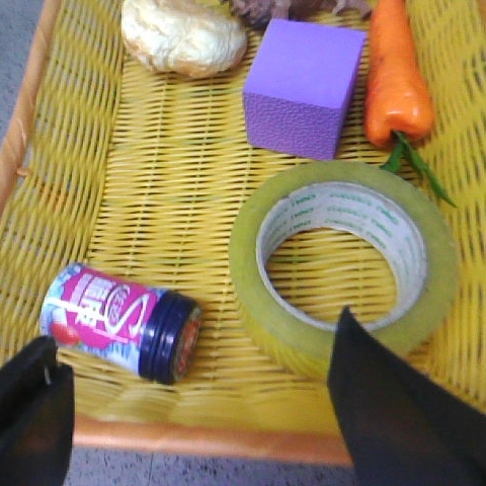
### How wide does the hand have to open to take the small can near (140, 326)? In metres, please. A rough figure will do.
The small can near (140, 326): about 0.04 m.

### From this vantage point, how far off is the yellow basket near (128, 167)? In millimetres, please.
361 mm from the camera.

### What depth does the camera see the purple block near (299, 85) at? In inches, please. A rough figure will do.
Maybe 12 in.

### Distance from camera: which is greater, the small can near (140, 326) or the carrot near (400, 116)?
That would be the carrot.

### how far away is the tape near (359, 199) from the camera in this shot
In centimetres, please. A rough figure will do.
Maybe 27 cm.

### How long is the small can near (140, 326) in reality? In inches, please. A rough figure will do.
About 3 in, I think.

